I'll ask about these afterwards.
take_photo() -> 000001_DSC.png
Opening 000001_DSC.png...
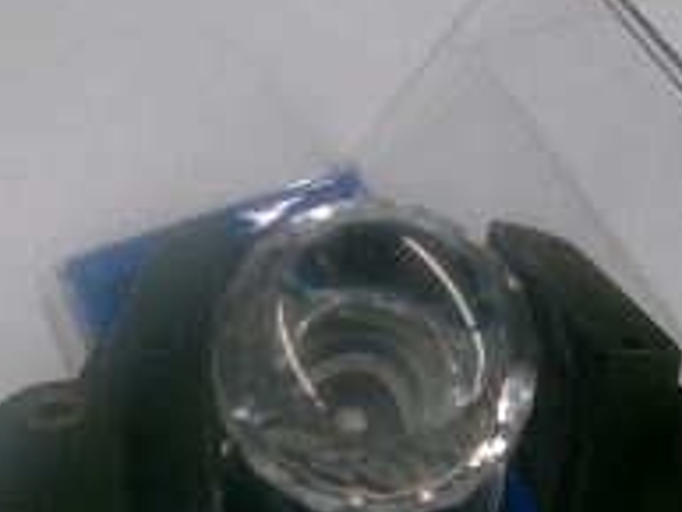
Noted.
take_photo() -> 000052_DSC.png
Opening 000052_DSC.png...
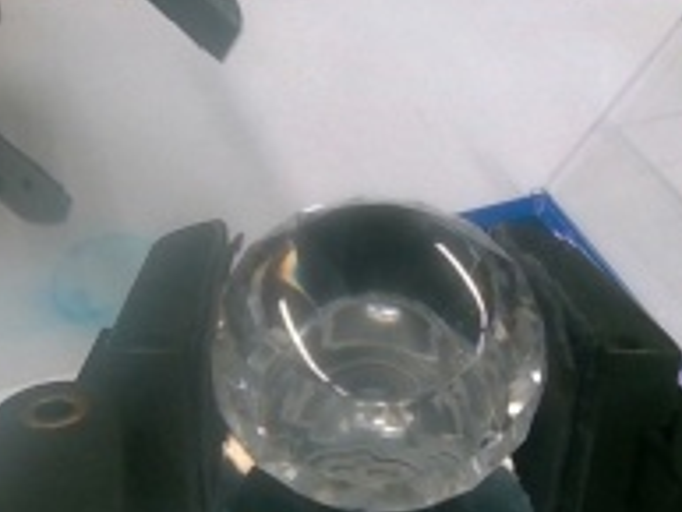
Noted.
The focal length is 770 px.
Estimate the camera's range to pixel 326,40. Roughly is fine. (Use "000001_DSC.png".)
266 millimeters.
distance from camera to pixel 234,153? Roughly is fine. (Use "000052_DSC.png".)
333 millimeters.
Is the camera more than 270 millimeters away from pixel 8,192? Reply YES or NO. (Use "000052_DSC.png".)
NO.
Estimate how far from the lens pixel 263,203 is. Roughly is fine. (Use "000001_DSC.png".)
213 millimeters.
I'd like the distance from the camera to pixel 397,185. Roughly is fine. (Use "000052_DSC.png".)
333 millimeters.
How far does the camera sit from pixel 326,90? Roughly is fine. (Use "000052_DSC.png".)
370 millimeters.
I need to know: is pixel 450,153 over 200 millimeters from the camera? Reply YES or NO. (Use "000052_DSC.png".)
YES.
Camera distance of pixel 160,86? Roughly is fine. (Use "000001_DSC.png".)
243 millimeters.
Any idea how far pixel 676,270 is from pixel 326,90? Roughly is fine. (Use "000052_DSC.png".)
174 millimeters.
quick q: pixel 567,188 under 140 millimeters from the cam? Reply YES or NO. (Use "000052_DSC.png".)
NO.
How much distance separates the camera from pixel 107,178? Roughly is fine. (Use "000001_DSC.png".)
223 millimeters.
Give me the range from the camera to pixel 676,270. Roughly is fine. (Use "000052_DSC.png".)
320 millimeters.
